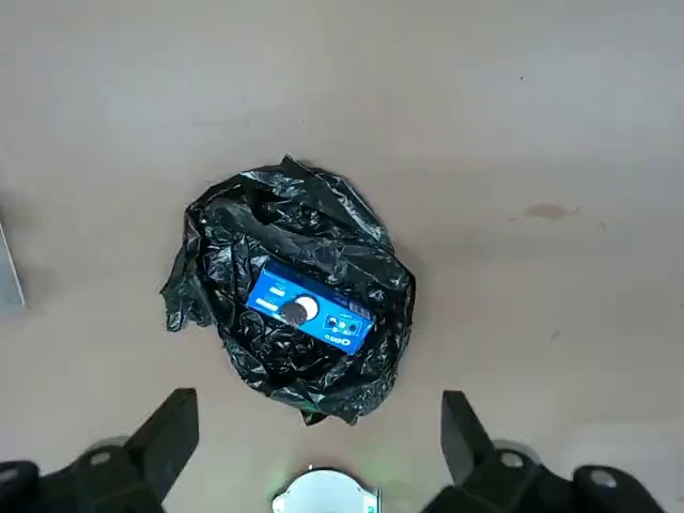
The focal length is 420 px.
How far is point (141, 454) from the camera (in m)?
0.106
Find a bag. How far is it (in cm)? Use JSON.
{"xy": [290, 331], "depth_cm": 64.8}
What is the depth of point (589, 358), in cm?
68.1
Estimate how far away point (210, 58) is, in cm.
53.8
